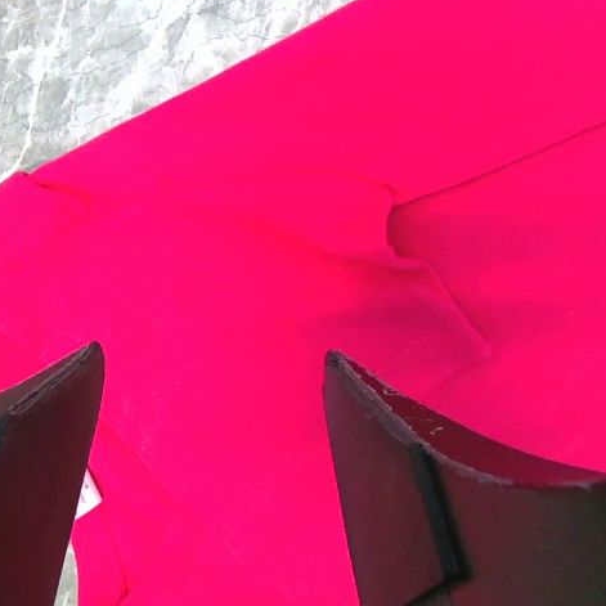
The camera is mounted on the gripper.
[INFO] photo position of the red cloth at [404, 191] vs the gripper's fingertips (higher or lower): higher
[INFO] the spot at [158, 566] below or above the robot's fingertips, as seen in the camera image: below
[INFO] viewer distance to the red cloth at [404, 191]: 22.2 cm
